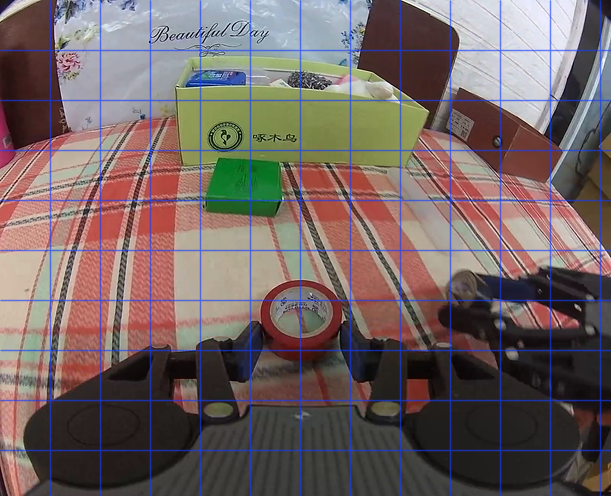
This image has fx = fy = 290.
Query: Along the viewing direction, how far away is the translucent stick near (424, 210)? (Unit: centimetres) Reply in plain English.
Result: 29.4 centimetres from the camera.
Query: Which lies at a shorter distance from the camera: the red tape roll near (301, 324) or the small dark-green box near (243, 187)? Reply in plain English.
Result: The red tape roll is closest.
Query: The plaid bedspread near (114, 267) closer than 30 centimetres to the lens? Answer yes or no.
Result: Yes
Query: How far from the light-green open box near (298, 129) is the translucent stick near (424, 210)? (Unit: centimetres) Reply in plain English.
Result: Around 16.3 centimetres.
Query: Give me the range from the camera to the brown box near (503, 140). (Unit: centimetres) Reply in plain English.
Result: Maybe 39.9 centimetres.
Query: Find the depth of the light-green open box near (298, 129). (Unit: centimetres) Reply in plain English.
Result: Approximately 27.1 centimetres.
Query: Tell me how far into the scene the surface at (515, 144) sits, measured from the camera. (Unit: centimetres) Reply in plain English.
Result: It's 38.9 centimetres away.
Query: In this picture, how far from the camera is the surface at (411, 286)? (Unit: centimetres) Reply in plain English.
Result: Approximately 21.7 centimetres.
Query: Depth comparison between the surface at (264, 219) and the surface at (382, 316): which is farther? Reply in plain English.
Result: The surface at (264, 219), I'd say.
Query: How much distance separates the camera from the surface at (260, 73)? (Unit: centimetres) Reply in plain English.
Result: Its depth is about 33.6 centimetres.
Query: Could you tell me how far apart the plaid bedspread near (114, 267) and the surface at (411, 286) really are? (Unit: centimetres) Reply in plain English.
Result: Around 23.2 centimetres, point to point.
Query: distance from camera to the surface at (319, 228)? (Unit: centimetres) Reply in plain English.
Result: Approximately 24.0 centimetres.
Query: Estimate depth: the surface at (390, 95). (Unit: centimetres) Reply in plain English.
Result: About 26.1 centimetres.
